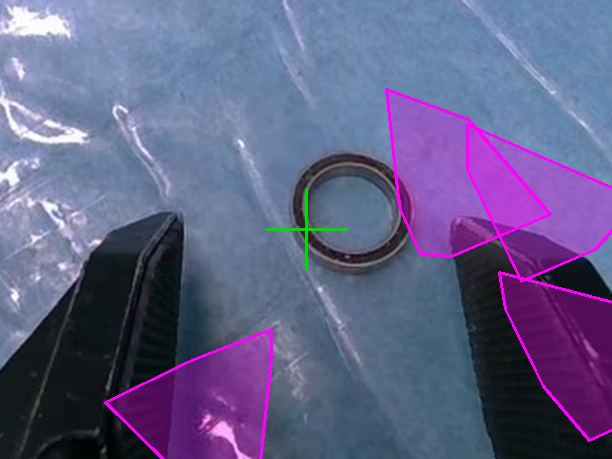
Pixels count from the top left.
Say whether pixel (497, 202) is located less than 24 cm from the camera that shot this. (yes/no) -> Yes
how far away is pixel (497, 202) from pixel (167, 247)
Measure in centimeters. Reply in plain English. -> I'd say 5.9 cm.
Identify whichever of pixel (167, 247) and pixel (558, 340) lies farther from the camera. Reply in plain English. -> That's pixel (167, 247).
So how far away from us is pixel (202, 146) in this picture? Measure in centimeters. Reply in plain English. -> About 12.1 cm from the camera.
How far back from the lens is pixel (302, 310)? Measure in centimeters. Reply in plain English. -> The camera is 11.1 cm from pixel (302, 310).
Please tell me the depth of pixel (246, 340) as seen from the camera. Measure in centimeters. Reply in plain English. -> I'd estimate 10.9 cm.
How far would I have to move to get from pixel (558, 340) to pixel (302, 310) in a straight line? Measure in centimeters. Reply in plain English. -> Approximately 4.5 cm.
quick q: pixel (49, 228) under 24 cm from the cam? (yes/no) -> Yes
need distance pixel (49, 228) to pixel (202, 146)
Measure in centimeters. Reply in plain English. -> It comes to 3.0 cm.
